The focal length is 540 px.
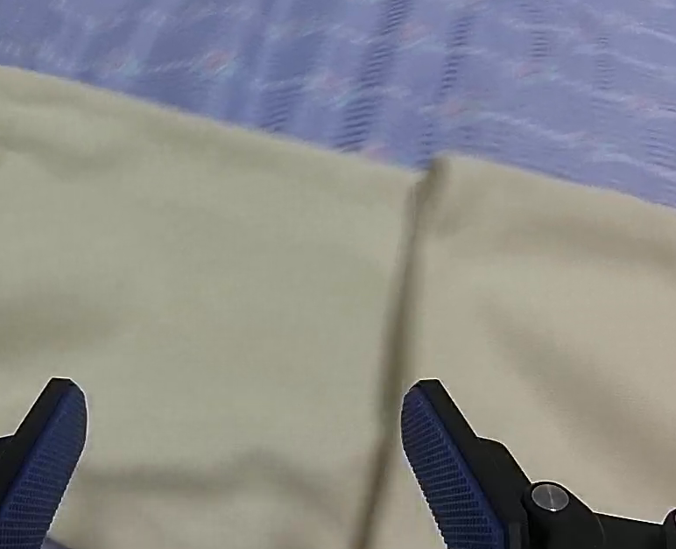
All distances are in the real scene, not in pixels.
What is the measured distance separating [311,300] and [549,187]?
138 millimetres

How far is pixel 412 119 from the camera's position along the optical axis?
12.22 inches

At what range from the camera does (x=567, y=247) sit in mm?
260

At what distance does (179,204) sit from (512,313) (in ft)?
0.553

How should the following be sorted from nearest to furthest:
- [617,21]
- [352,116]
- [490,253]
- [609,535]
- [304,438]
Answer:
[609,535], [304,438], [490,253], [352,116], [617,21]

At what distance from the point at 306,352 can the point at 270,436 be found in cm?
4.0

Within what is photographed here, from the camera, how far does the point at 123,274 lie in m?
0.243

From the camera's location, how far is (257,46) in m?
0.343

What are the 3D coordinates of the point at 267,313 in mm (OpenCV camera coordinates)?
(-31, 17, 239)

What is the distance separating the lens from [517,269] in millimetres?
249

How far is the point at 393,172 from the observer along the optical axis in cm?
26.5

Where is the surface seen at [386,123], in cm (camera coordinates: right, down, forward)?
(3.0, -8.8, 31.0)

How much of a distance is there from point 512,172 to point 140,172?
0.637ft

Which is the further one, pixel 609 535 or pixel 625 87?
pixel 625 87

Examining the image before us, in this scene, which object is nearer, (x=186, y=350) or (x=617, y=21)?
(x=186, y=350)

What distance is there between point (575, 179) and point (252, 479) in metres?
0.235

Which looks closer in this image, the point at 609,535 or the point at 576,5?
the point at 609,535

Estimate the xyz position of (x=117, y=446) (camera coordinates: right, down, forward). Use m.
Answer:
(-0.091, 0.075, 0.209)

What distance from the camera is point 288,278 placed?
0.804 feet

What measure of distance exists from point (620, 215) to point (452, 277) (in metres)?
0.108

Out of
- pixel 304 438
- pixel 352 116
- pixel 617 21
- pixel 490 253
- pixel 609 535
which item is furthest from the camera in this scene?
pixel 617 21

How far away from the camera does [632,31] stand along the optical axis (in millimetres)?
355

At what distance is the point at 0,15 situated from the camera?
0.387 metres
